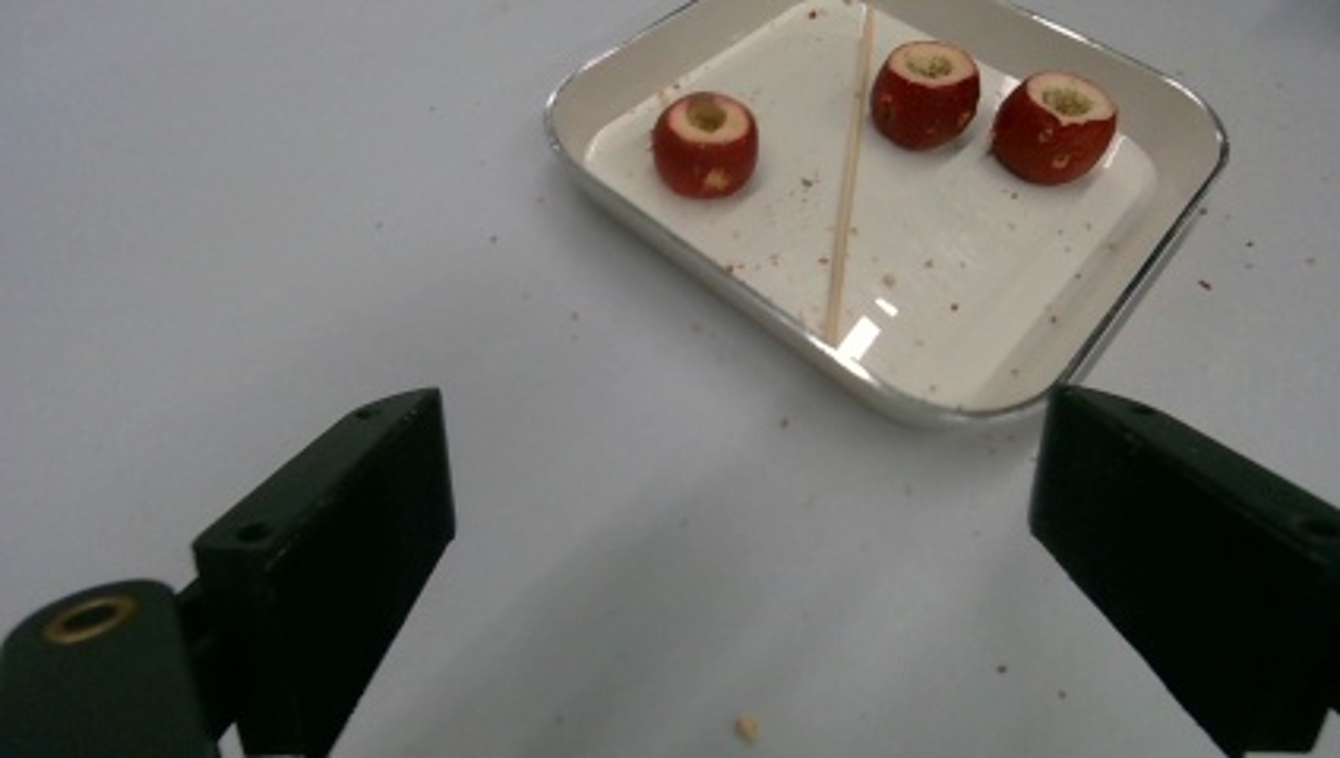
Q1. Say the shallow white tray at pixel (x=1003, y=266) is blown leftward. Does it drift toward the edge or the middle of the image?
A1. the middle

Q2. The shallow white tray at pixel (x=1003, y=266) would end up on which side, left or right, if the picture were turned through 360°?
A2. right

Q3. Which side edge of the frame is the red fruit at pixel (x=1053, y=131) closest to: left or right?
A3. right

